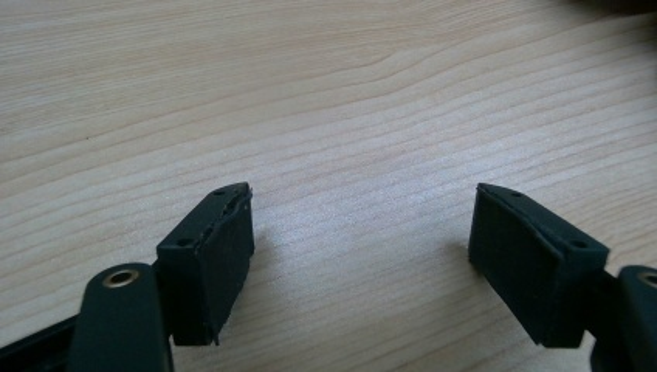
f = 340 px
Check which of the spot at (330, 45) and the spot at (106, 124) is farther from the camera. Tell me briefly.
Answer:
Looks like the spot at (330, 45).
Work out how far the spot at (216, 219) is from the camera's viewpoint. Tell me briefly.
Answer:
Around 7 centimetres.
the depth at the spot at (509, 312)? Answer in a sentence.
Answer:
I'd estimate 10 centimetres.
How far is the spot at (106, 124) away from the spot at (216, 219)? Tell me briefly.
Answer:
Roughly 9 centimetres in a straight line.
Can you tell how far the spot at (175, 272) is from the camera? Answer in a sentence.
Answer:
It's about 6 centimetres away.
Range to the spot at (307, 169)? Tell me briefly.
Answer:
Approximately 12 centimetres.
